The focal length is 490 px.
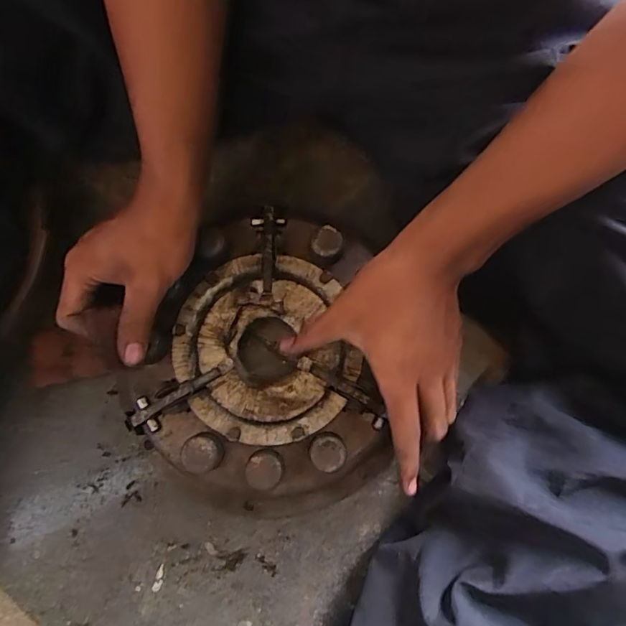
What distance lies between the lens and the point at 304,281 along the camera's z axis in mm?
409

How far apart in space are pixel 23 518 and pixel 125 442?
10.4cm

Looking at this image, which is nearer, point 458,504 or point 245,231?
point 458,504

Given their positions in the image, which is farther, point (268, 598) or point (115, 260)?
point (268, 598)

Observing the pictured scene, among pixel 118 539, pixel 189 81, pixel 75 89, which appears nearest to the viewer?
pixel 189 81

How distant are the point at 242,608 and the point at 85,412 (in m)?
0.208

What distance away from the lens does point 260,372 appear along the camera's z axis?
1.431 ft

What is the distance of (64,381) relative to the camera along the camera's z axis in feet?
1.409

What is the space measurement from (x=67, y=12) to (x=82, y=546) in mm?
406

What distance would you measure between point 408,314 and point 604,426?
0.494 ft

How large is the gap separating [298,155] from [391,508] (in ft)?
1.090

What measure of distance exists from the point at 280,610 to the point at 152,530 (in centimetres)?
12.2

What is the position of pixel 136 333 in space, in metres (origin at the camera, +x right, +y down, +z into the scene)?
(-0.128, 0.015, 0.356)

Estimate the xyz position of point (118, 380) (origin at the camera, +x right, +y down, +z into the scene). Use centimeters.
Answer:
(-17.1, 5.9, 42.9)

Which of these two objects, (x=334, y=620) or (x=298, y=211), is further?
(x=298, y=211)

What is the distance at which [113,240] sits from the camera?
34.0 cm

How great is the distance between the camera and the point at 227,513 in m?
0.407

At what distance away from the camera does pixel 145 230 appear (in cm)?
33.9

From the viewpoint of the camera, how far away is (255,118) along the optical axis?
480 mm

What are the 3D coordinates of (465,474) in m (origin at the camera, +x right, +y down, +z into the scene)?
(0.109, 0.115, 0.349)

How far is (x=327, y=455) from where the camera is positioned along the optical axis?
35.8 centimetres

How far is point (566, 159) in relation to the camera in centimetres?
29.4

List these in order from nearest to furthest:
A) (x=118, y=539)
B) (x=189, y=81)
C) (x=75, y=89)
(x=189, y=81)
(x=75, y=89)
(x=118, y=539)
